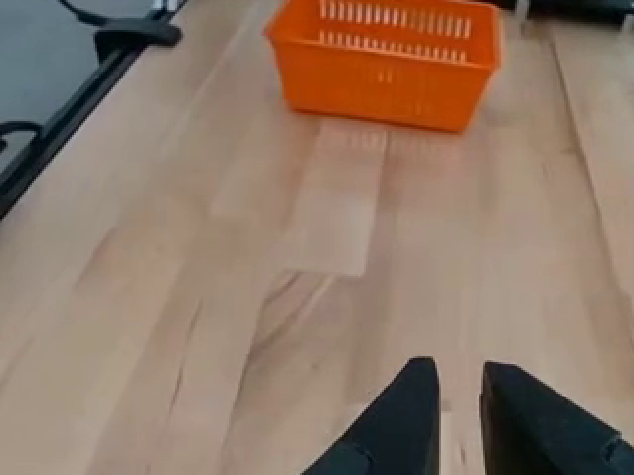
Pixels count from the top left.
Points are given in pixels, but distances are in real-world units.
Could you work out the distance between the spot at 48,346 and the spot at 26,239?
~7.9 cm
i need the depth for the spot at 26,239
~35.5 cm
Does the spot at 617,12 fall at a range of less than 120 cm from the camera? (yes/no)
yes
